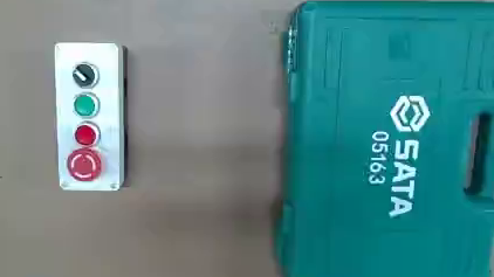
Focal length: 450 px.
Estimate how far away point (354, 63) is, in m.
0.492
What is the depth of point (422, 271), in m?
0.535
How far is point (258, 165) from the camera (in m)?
0.589
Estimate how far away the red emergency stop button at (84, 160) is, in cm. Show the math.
Physical size: about 3.8 cm
Endpoints: (84, 147), (84, 181)
Size in pixels = 181 - 147 = 34 px
Distance = focal length * physical size / size in pixels = 450 * 3.8 / 34 = 50.3 cm
